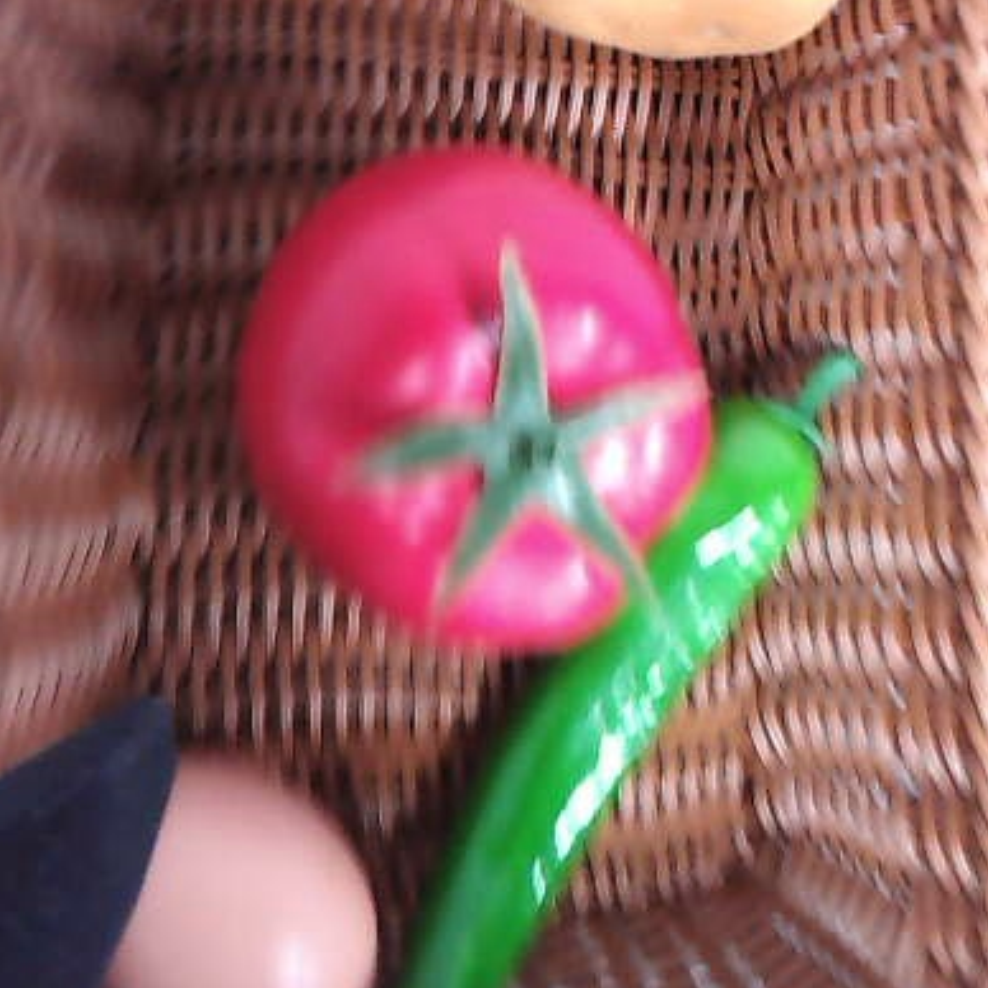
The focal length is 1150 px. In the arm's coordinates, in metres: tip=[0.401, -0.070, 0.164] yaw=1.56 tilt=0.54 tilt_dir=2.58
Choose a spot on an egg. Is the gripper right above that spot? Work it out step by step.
Egg: at (245, 953)
Going straight down, the gripper lands at: (435, 643)
Offset right in the image ≈ -0.036 m
Offset up in the image ≈ -0.048 m
Image right, in the arm's axes = (cos(yaw), sin(yaw)) = (cos(1.56), sin(1.56)) = (0.011, 1.000)
Image up, in the arm's axes = (-sin(yaw), cos(yaw)) = (-1.000, 0.011)
Move = offset right × image right + offset up × image up = -0.036 × (0.011, 1.000) + (-0.048) × (-1.000, 0.011) = (0.048, -0.037) m
Target = tip + move = (0.401, -0.070) + (0.048, -0.037) = (0.449, -0.107) m
Length of the move = √(0.048² + (-0.037)²) = 0.061 m
Lined up (within 0.02 m)? 0.061 ≥ 0.02, so no
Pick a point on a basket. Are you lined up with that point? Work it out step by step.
Basket: at (126, 42)
Going straight down, the gripper lands at: (435, 643)
Offset right in the image ≈ -0.062 m
Offset up in the image ≈ 0.116 m
Image right, in the arm's axes = (cos(yaw), sin(yaw)) = (cos(1.56), sin(1.56)) = (0.011, 1.000)
Image up, in the arm's axes = (-sin(yaw), cos(yaw)) = (-1.000, 0.011)
Move = offset right × image right + offset up × image up = -0.062 × (0.011, 1.000) + 0.116 × (-1.000, 0.011) = (-0.117, -0.061) m
Target = tip + move = (0.401, -0.070) + (-0.117, -0.061) = (0.284, -0.131) m
Length of the move = √((-0.117)² + (-0.061)²) = 0.132 m
Lined up (within 0.02 m)? 0.132 ≥ 0.02, so no
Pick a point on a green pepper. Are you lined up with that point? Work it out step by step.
Green pepper: at (597, 709)
Going straight down, the gripper lands at: (435, 643)
Offset right in the image ≈ 0.027 m
Offset up in the image ≈ -0.012 m
Image right, in the arm's axes = (cos(yaw), sin(yaw)) = (cos(1.56), sin(1.56)) = (0.011, 1.000)
Image up, in the arm's axes = (-sin(yaw), cos(yaw)) = (-1.000, 0.011)
Move = offset right × image right + offset up × image up = 0.027 × (0.011, 1.000) + (-0.012) × (-1.000, 0.011) = (0.012, 0.027) m
Target = tip + move = (0.401, -0.070) + (0.012, 0.027) = (0.413, -0.043) m
Length of the move = √(0.012² + 0.027²) = 0.030 m
Lined up (within 0.02 m)? 0.030 ≥ 0.02, so no
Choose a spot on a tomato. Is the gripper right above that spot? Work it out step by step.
Tomato: at (477, 423)
Going straight down, the gripper lands at: (435, 643)
Offset right in the image ≈ -0.006 m (measured in the arm's xy plane; from this camera angle, the point appears right of the landing spot)
Offset up in the image ≈ 0.038 m
Image right, in the arm's axes = (cos(yaw), sin(yaw)) = (cos(1.56), sin(1.56)) = (0.011, 1.000)
Image up, in the arm's axes = (-sin(yaw), cos(yaw)) = (-1.000, 0.011)
Move = offset right × image right + offset up × image up = -0.006 × (0.011, 1.000) + 0.038 × (-1.000, 0.011) = (-0.038, -0.006) m
Target = tip + move = (0.401, -0.070) + (-0.038, -0.006) = (0.363, -0.076) m
Length of the move = √((-0.038)² + (-0.006)²) = 0.038 m
Lined up (within 0.02 m)? 0.038 ≥ 0.02, so no
